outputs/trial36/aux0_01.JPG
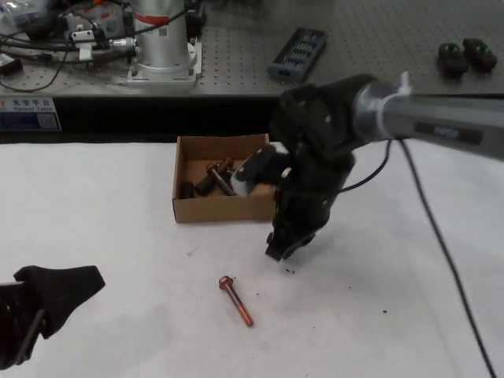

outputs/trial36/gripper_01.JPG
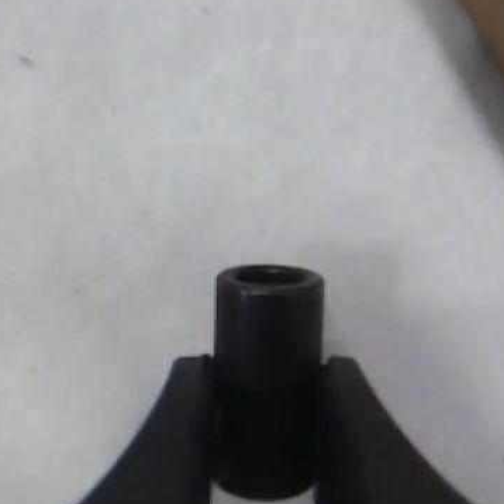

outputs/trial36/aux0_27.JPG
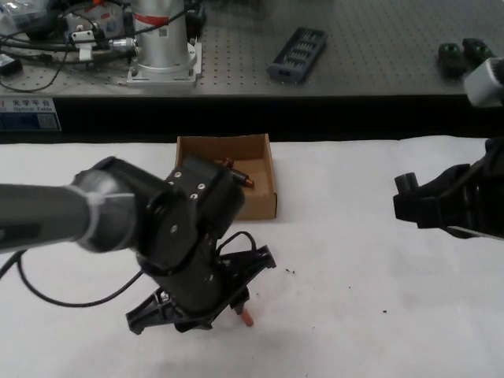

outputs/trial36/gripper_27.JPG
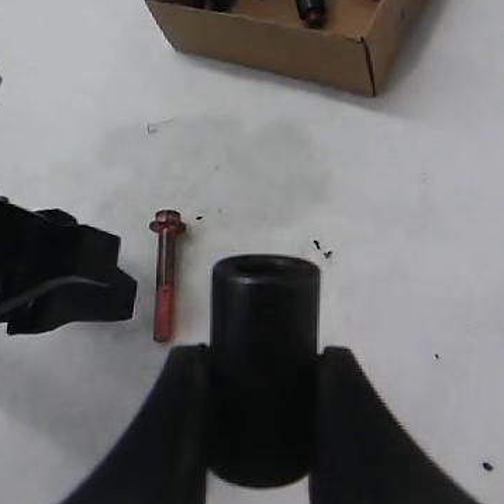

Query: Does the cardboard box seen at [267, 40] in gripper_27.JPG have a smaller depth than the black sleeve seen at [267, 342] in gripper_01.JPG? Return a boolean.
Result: false
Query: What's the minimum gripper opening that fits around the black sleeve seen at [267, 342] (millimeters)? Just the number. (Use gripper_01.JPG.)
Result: 16
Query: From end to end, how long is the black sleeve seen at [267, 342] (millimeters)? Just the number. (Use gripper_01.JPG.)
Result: 37
